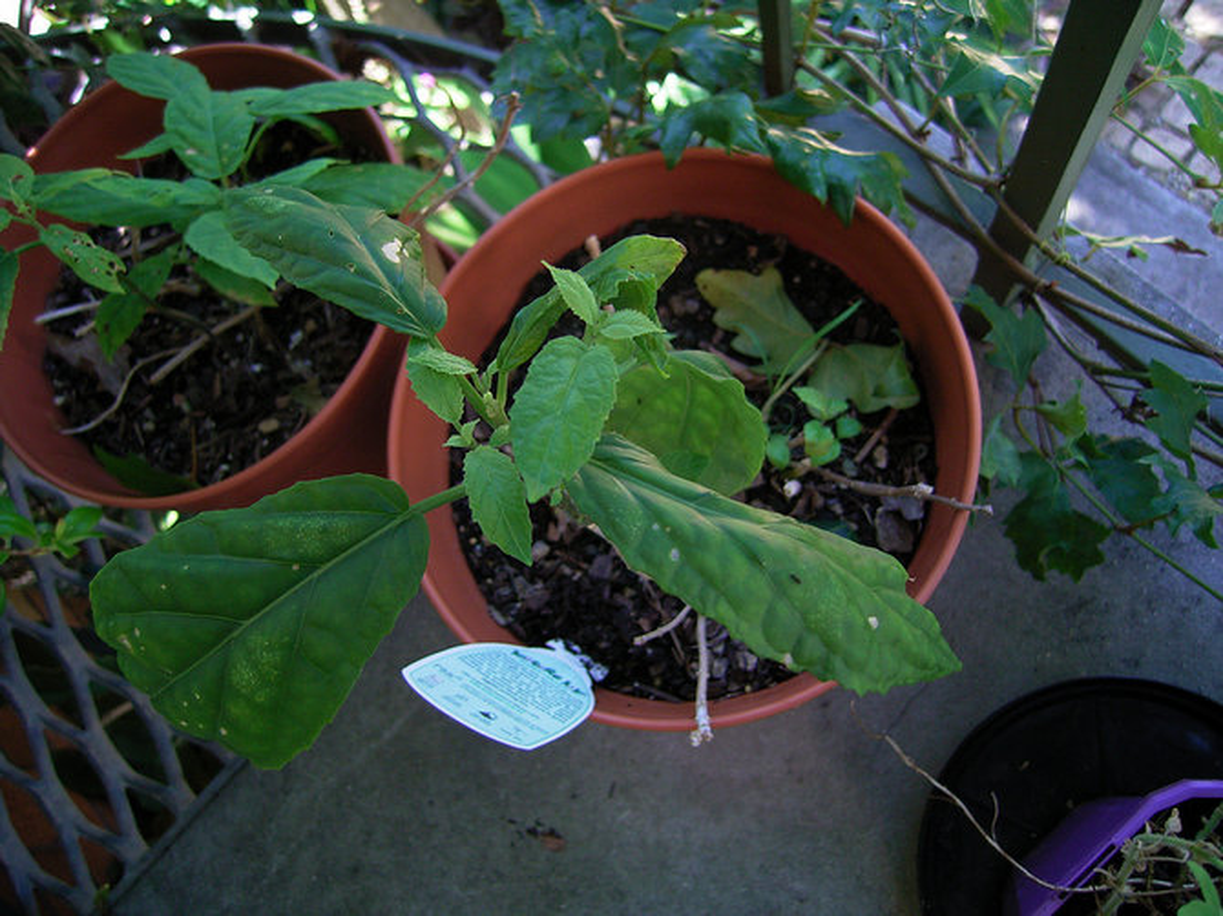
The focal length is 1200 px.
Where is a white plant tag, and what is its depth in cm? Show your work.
Position in the image: (506, 690)
Edge pixels: (404, 674), (594, 705)
Size in pixels = √((594 - 404)² + (705 - 674)²) = 193 px
True size ≈ 7.9 cm
Distance from the camera = focal length × true size / size in pixels = 1200 × 7.9 / 193 = 49.1 cm
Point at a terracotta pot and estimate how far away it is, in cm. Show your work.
Position in the image: (718, 199)
Edge pixels: (395, 413), (953, 314)
Size in pixels = √((953 - 395)² + (413 - 314)²) = 567 px
True size ≈ 26.2 cm
Distance from the camera = focal length × true size / size in pixels = 1200 × 26.2 / 567 = 55.4 cm
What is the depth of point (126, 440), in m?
0.61
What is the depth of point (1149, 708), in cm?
57.2
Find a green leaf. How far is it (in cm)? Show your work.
Position in the image: (763, 575)
Edge pixels: (577, 473), (953, 670)
Size in pixels = √((953 - 577)² + (670 - 473)²) = 424 px
True size ≈ 14.3 cm
Distance from the camera = focal length × true size / size in pixels = 1200 × 14.3 / 424 = 40.5 cm
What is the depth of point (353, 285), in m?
0.42
